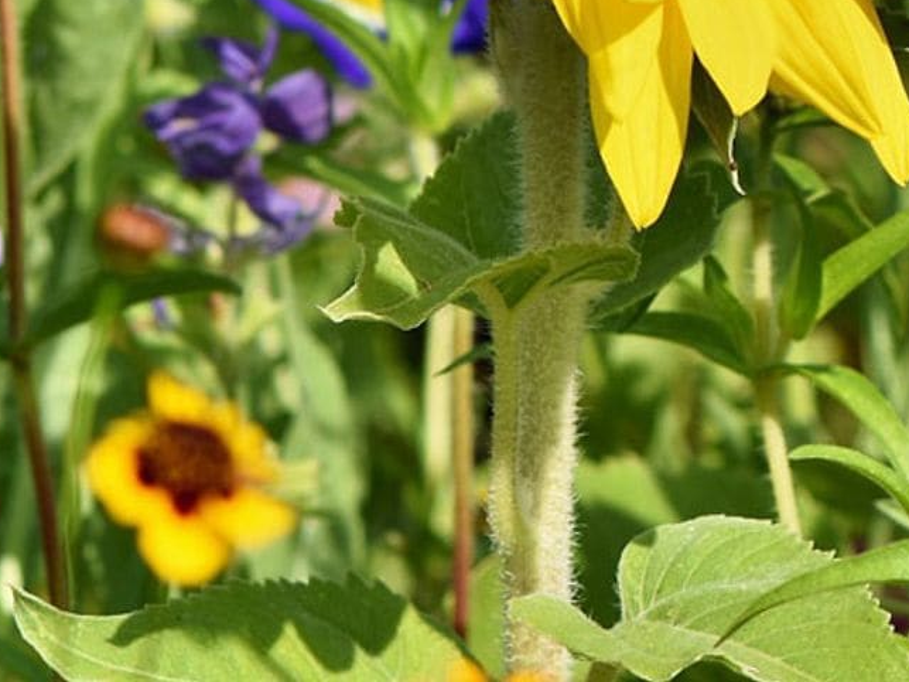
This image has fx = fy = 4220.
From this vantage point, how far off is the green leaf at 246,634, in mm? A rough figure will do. Close to 525 mm.
